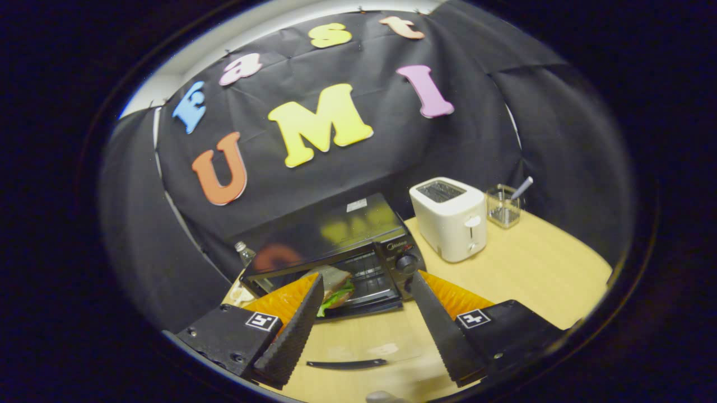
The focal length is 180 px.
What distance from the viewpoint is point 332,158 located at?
614 millimetres

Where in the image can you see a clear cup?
(503, 206)

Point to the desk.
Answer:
(532, 263)

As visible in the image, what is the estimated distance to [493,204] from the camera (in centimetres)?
40.5

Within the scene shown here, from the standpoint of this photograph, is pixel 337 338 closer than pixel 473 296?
No

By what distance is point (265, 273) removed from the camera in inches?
9.93

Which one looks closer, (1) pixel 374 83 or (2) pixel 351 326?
(2) pixel 351 326

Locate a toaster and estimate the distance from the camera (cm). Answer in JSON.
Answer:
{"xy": [451, 218], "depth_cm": 31.5}

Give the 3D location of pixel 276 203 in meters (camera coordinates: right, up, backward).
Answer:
(-0.330, 0.011, -0.644)

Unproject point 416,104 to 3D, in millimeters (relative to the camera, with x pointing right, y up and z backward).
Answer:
(208, 431, -546)

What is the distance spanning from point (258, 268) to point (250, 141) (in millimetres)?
574

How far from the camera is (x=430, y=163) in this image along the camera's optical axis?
0.621 meters

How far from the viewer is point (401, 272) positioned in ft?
0.829

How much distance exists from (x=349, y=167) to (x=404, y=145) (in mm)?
216

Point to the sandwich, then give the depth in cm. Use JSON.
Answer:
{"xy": [335, 285], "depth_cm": 37.8}

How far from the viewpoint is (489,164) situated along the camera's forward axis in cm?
62.3

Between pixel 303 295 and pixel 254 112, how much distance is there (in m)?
0.767

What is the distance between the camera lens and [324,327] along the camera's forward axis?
30.3cm

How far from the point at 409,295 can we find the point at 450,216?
193 millimetres

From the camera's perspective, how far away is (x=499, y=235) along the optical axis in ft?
1.211

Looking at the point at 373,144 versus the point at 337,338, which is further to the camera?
the point at 373,144

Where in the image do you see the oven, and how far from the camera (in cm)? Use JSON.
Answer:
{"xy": [336, 254], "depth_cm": 24.5}
